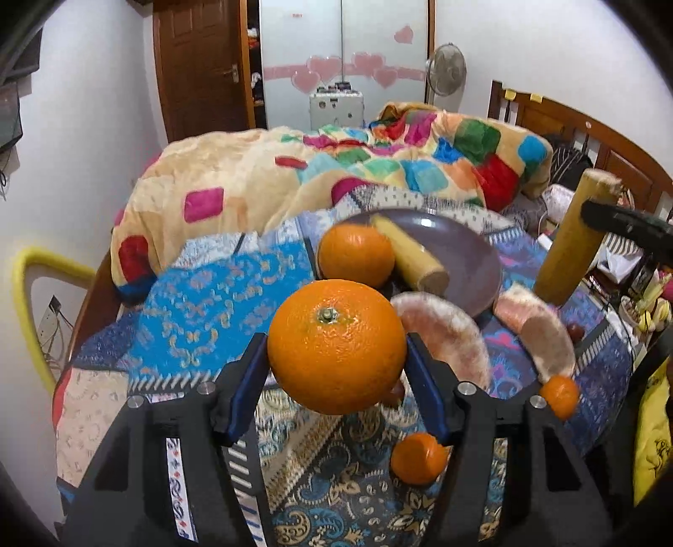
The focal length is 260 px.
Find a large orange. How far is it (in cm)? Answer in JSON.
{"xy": [337, 342], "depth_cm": 9.2}
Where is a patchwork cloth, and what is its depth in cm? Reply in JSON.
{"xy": [213, 183], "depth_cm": 50.5}
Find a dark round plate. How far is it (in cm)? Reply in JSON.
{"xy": [470, 261], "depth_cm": 26.0}
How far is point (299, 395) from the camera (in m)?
0.093
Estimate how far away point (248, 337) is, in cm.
21.1
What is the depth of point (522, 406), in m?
0.062
